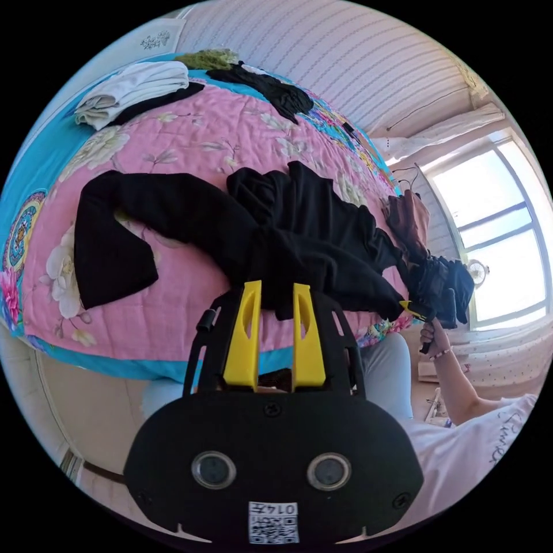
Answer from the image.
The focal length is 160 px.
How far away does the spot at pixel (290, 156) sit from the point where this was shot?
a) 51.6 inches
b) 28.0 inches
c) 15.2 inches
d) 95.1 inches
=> c)
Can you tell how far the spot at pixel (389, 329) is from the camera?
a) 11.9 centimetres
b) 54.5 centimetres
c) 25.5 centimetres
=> b)
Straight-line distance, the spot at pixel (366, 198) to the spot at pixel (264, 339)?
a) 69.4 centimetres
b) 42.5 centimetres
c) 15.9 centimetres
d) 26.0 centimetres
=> a)
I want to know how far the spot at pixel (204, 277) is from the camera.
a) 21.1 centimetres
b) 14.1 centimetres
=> a)
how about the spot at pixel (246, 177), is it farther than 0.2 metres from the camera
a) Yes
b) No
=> a)
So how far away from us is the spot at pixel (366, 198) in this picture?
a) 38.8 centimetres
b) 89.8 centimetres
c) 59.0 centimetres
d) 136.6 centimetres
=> c)
